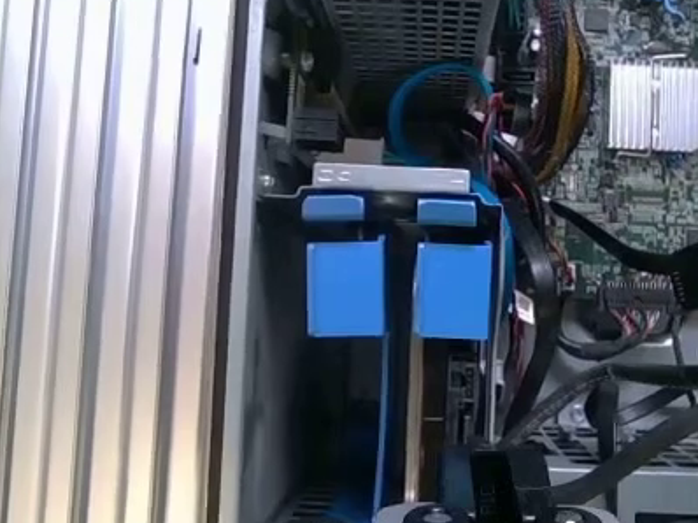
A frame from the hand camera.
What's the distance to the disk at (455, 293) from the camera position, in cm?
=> 19.0 centimeters.
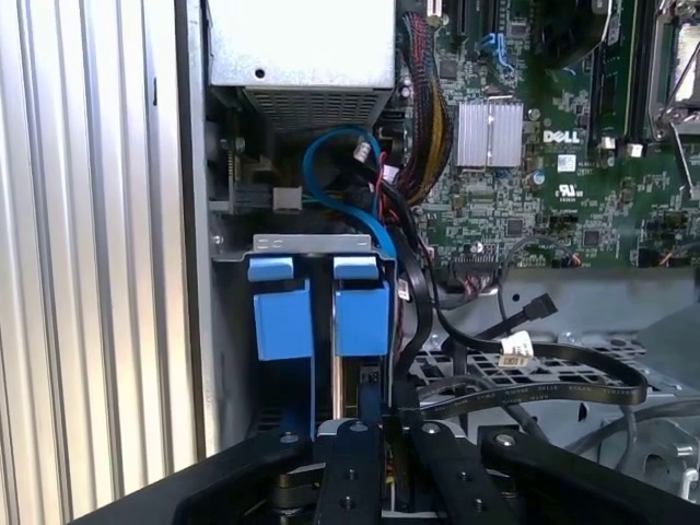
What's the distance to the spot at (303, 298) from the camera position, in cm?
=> 16.5 centimeters.
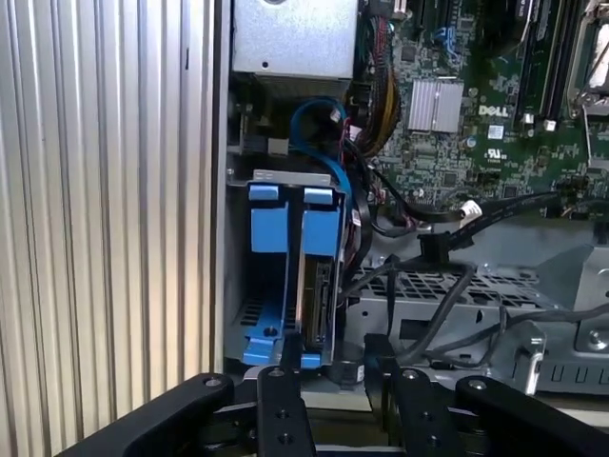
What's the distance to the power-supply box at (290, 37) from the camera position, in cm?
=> 19.1 centimeters.
